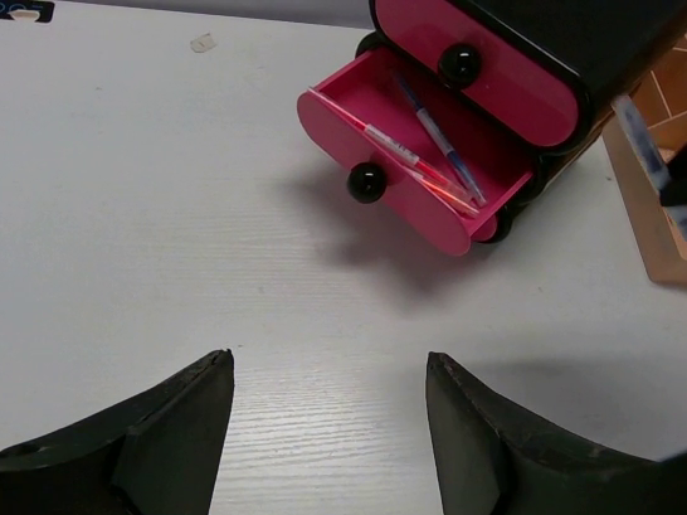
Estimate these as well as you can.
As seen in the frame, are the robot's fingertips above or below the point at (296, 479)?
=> Above
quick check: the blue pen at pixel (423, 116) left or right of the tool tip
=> right
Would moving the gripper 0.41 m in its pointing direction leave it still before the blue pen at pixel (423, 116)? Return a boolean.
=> False
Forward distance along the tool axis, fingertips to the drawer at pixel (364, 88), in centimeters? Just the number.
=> 33.0
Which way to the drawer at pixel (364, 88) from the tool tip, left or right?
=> right
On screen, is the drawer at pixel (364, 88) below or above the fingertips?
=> Above
